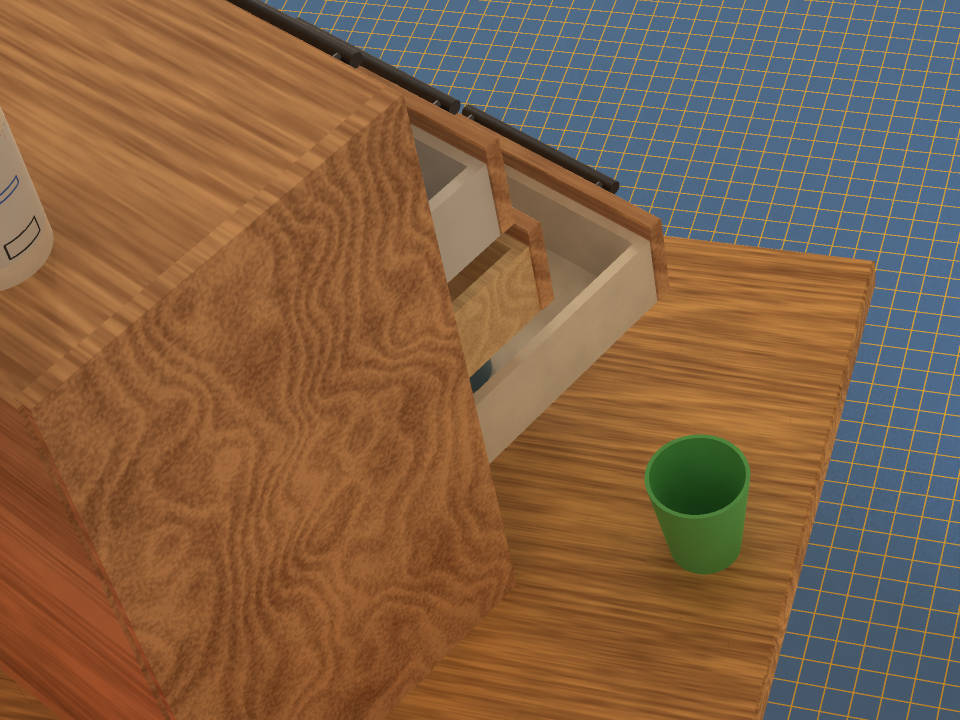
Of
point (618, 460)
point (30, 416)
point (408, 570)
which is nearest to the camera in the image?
point (30, 416)

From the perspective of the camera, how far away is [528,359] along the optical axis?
1479mm

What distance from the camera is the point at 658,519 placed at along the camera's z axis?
151.6 centimetres

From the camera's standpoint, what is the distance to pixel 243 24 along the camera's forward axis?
50.05 inches

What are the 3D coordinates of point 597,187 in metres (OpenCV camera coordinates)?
(0.082, -0.120, 1.551)

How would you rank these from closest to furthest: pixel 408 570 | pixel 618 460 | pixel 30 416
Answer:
pixel 30 416 → pixel 408 570 → pixel 618 460

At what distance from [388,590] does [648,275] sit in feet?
0.97

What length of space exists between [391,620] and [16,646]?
0.25 meters

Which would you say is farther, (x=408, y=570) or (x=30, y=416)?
(x=408, y=570)

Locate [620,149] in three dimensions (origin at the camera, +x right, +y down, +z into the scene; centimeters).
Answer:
(18.1, -27.1, 286.9)

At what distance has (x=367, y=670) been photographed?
4.791 feet

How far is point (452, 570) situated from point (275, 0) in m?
1.82

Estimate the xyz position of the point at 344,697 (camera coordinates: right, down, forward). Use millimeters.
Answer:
(-88, 220, 1454)

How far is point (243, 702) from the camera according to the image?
1366mm

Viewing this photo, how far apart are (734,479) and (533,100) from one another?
4.892 feet

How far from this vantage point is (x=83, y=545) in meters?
1.19

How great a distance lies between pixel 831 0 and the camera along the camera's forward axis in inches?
117.93

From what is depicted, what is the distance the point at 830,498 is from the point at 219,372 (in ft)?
4.51

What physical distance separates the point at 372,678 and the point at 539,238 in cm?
31.2

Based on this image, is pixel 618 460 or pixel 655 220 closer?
pixel 655 220

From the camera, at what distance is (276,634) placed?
4.459 ft

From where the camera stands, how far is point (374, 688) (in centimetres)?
147.8

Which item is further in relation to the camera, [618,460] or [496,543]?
[618,460]
